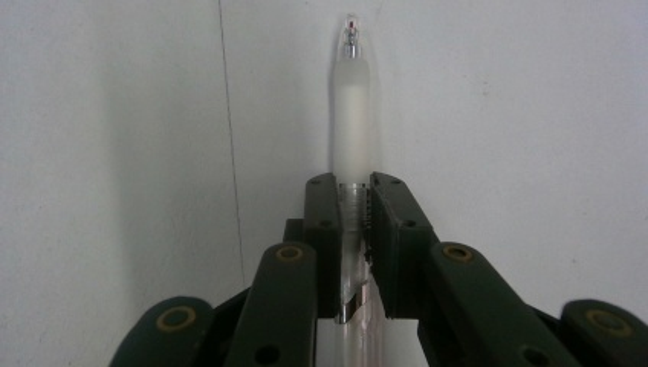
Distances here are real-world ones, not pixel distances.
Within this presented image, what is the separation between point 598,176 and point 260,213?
11.4cm

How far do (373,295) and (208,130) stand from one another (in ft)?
0.237

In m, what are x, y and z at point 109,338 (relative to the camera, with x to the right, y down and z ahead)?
(-0.069, 0.050, 0.107)

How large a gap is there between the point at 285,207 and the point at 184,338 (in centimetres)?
6.1

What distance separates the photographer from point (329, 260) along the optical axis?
2.85 inches

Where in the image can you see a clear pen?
(352,115)

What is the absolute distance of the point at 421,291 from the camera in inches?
2.83

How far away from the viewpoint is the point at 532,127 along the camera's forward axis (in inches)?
4.37

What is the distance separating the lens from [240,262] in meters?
0.108

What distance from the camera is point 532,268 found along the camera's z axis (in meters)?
0.110

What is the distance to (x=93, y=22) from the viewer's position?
0.108 m

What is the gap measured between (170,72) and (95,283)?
0.239ft

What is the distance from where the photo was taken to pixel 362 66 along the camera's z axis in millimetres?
106

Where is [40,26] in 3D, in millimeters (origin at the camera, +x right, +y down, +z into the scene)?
(-92, -51, 107)

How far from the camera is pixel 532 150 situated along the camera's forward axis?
0.363 ft
